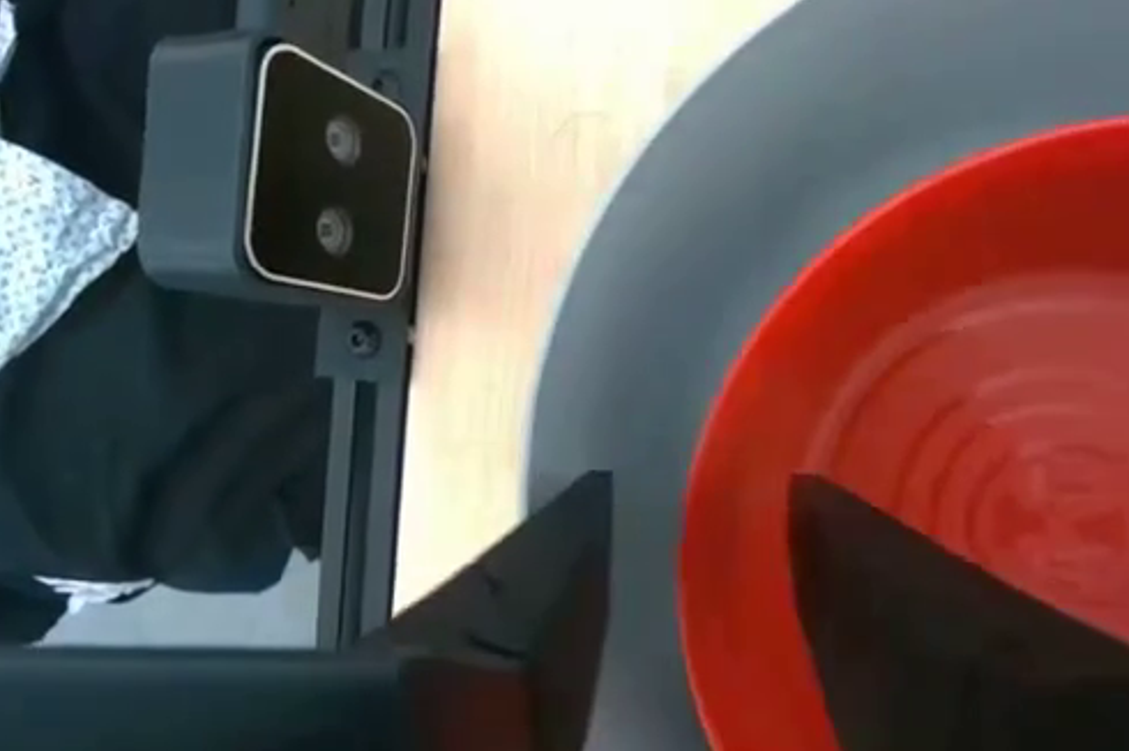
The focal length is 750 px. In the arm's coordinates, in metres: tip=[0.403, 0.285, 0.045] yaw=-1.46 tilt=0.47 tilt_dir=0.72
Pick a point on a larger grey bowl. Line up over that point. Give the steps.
Larger grey bowl: at (673, 254)
Going straight down, the gripper lands at: (718, 498)
Offset right in the picture ≈ -0.006 m
Offset up in the picture ≈ 0.036 m
Picture right, in the arm's axes = (cos(yaw), sin(yaw)) = (cos(-1.46), sin(-1.46)) = (0.111, -0.994)
Picture up, in the arm's axes = (-sin(yaw), cos(yaw)) = (0.994, 0.111)
Move = offset right × picture right + offset up × picture up = -0.006 × (0.111, -0.994) + 0.036 × (0.994, 0.111) = (0.035, 0.010) m
Target = tip + move = (0.403, 0.285) + (0.035, 0.010) = (0.438, 0.295) m
Length of the move = √(0.035² + 0.010²) = 0.036 m
Lined up before moving (within 0.02 m)? 0.036 ≥ 0.02, so no
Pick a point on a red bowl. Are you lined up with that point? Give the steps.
Red bowl: at (1065, 436)
Going straight down, the gripper lands at: (718, 498)
Offset right in the picture ≈ 0.053 m
Offset up in the picture ≈ 0.008 m
Picture right, in the arm's axes = (cos(yaw), sin(yaw)) = (cos(-1.46), sin(-1.46)) = (0.111, -0.994)
Picture up, in the arm's axes = (-sin(yaw), cos(yaw)) = (0.994, 0.111)
Move = offset right × picture right + offset up × picture up = 0.053 × (0.111, -0.994) + 0.008 × (0.994, 0.111) = (0.014, -0.052) m
Target = tip + move = (0.403, 0.285) + (0.014, -0.052) = (0.417, 0.233) m
Length of the move = √(0.014² + (-0.052)²) = 0.054 m
Lined up (within 0.02 m)? 0.054 ≥ 0.02, so no
